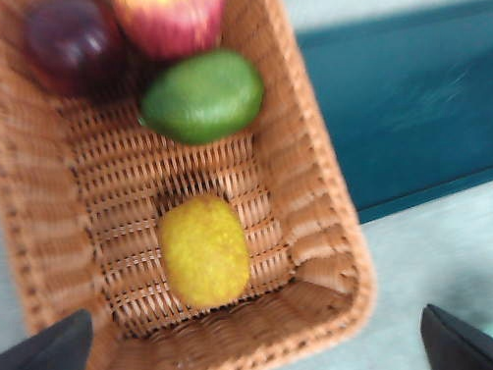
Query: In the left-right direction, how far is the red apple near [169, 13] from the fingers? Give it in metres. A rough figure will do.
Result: Left 0.05 m.
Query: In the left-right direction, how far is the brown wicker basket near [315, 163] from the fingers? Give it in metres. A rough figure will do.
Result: Right 0.04 m.
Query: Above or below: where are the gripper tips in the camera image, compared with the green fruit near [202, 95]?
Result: Below.
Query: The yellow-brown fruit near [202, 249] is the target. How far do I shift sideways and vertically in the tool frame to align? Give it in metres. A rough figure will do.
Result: Left 0.03 m, down 0.04 m.
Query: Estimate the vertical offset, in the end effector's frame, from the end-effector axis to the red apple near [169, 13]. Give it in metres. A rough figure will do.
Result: Up 0.09 m.
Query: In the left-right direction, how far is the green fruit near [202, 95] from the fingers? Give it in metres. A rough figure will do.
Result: Left 0.04 m.
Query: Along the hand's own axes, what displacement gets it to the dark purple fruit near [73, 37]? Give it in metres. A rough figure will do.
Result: Left 0.11 m, up 0.07 m, forward 0.18 m.
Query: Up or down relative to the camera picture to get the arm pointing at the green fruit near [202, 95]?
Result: Up.
